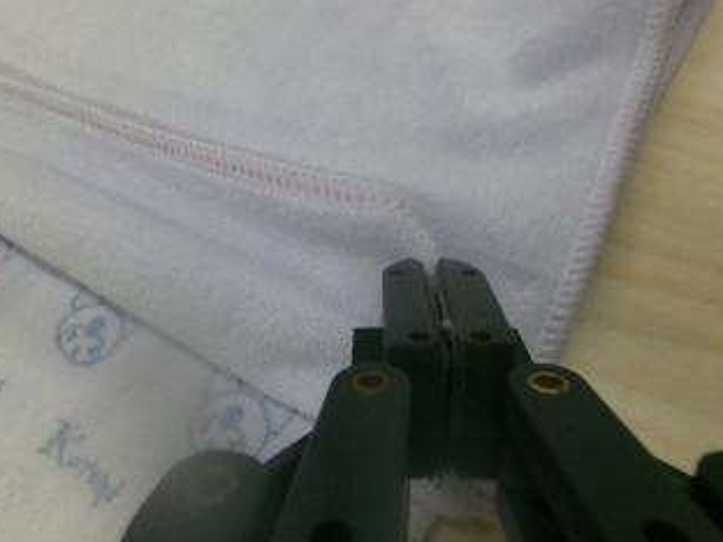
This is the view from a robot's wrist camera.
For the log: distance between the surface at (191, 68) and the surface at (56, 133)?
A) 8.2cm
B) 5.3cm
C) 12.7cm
B)
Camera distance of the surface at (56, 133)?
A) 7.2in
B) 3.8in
A)
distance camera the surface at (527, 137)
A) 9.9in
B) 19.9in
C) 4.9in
C)
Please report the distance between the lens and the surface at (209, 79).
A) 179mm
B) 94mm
A)
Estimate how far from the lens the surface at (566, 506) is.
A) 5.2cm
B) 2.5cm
A)
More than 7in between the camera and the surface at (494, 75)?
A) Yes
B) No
B)
